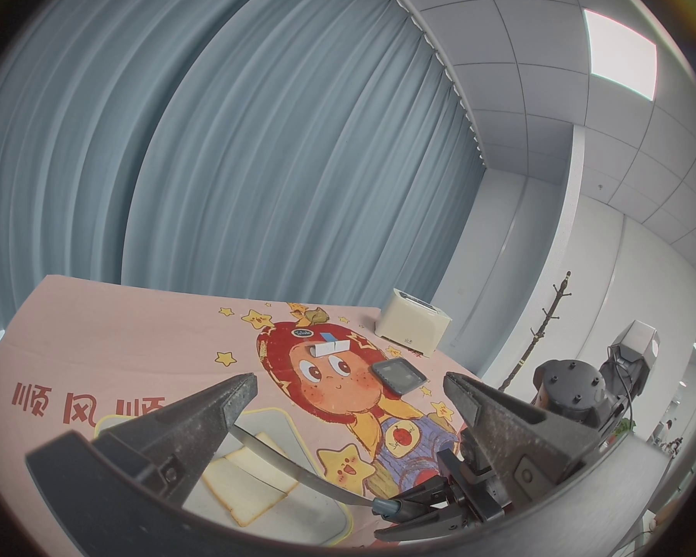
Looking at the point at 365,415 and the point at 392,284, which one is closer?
the point at 365,415

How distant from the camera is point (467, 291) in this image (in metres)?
2.532

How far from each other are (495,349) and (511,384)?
499mm

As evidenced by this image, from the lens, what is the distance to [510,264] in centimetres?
220.3

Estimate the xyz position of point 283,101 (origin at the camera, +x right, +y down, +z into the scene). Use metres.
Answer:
(-0.301, -0.841, 0.731)

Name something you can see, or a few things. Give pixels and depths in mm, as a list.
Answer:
- dark tray [398,374]: 473 mm

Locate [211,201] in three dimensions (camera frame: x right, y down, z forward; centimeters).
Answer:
(-62.5, -35.3, 77.4)

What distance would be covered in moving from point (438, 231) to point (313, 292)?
1.611 metres

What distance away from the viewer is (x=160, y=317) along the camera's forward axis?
0.969ft

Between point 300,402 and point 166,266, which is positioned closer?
point 300,402

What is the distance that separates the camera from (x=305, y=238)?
3.810ft

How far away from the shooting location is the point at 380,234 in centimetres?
154.8

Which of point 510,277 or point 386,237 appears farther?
point 510,277

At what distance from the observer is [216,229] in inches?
32.34

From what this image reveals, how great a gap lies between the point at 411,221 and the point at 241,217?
1.414 meters

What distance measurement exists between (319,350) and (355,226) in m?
1.064

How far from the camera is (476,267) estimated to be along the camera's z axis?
249.6cm

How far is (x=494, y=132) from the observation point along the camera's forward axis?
1.707 m
